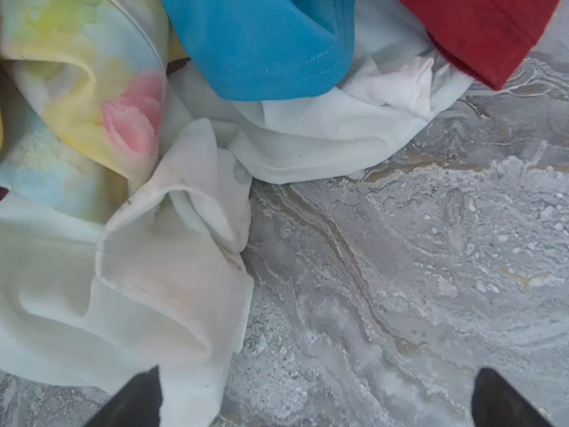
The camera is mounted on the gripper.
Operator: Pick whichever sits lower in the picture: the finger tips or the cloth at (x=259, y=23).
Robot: the finger tips
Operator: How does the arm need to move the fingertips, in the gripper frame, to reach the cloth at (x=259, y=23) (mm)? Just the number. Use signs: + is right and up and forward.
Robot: -21, 67, 103
